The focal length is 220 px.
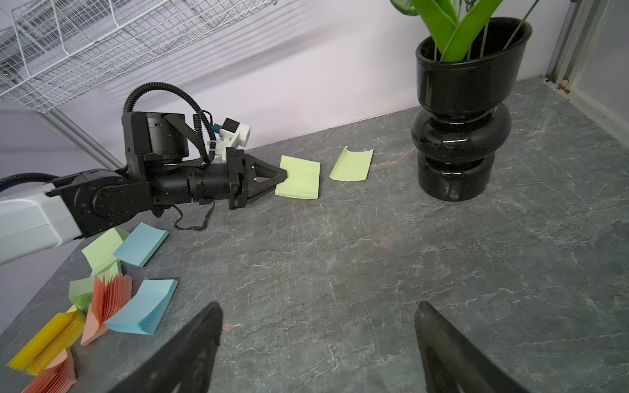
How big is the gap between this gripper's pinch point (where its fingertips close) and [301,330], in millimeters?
202

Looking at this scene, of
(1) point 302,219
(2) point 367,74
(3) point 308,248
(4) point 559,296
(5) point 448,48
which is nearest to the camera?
(5) point 448,48

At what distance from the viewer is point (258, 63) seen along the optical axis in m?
0.475

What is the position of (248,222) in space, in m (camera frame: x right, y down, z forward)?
(-0.129, 0.056, 0.421)

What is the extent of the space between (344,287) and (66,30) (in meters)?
0.655

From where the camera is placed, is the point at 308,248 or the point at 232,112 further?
the point at 232,112

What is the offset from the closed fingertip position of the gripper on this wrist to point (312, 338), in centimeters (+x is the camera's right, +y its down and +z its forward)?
(-0.5, 10.9, 16.1)

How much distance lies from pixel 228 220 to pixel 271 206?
95mm

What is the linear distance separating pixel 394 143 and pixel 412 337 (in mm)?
307

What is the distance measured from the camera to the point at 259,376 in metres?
0.249

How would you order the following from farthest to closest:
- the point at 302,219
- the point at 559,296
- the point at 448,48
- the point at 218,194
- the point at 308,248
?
the point at 302,219 → the point at 308,248 → the point at 218,194 → the point at 559,296 → the point at 448,48

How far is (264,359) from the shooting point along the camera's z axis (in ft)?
0.851

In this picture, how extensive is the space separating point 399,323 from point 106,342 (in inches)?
18.05

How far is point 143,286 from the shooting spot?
1.286ft

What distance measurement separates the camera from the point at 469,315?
0.223 meters

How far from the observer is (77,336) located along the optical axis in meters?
0.385

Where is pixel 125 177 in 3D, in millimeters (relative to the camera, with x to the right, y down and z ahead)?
(-233, -15, 268)

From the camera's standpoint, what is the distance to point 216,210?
1.577 feet

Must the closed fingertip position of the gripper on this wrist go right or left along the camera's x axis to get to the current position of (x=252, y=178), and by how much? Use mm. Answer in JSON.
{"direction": "left", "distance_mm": 94}

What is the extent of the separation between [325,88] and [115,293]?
0.543 m

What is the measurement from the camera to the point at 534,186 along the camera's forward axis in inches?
11.12

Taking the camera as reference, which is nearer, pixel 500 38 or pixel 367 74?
pixel 500 38

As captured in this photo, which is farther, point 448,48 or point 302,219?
point 302,219

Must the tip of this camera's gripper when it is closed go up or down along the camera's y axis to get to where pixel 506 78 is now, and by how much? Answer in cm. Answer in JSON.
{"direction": "up", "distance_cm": 14.7}

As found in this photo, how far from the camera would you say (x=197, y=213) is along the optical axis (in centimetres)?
50.0

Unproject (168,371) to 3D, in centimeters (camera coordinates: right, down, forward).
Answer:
(-4.3, 4.9, 6.4)

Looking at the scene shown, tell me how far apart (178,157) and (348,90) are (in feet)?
1.165
